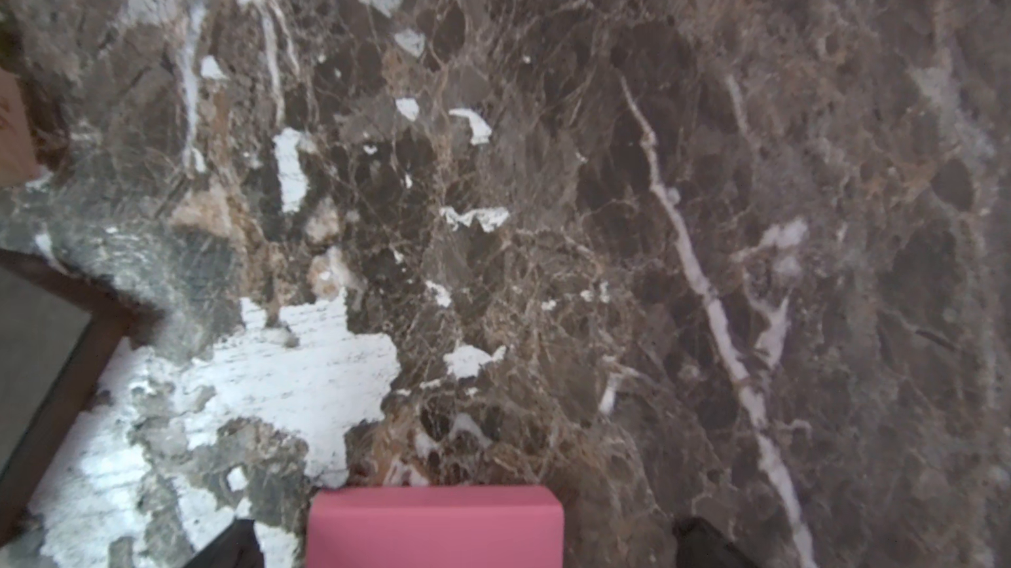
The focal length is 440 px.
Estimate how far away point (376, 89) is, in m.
0.121
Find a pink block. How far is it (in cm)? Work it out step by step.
Position in the image: (429, 564)
Edges: (305, 567), (562, 565)
Span in pixels = √((562 − 305)² + (567 − 565)²) = 257 px
Actual span ≈ 6.0 cm
Distance from the camera = focal length × actual span / span in pixels = 440 × 6.0 / 257 = 10.3 cm
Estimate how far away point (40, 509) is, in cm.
10.5
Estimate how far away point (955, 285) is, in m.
0.145
